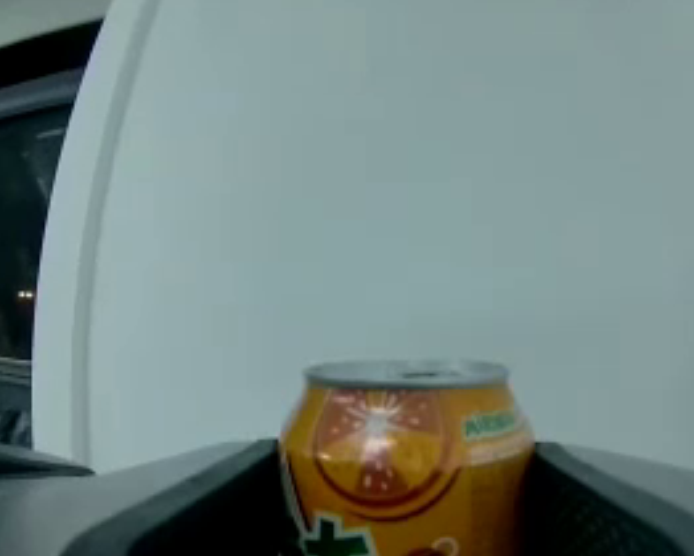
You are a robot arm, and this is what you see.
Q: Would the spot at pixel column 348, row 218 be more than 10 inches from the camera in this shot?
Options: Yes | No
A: Yes
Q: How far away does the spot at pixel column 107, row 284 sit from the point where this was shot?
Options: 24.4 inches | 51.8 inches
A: 24.4 inches
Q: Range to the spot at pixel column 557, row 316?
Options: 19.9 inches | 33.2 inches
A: 19.9 inches
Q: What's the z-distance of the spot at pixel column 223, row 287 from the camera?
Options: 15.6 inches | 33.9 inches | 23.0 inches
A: 23.0 inches
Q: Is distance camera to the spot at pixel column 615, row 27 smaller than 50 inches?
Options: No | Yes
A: Yes
